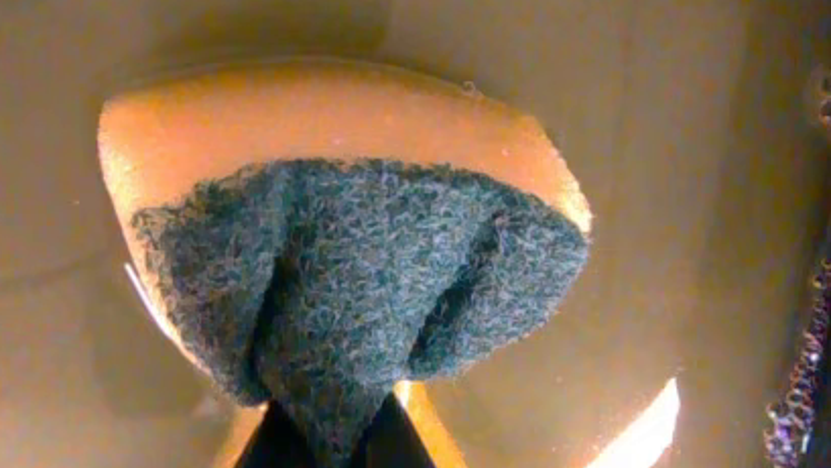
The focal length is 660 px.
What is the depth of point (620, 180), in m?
0.095
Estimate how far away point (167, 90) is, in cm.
8.1
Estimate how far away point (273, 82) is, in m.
0.080
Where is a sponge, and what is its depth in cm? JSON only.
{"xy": [350, 206], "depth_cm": 7.0}
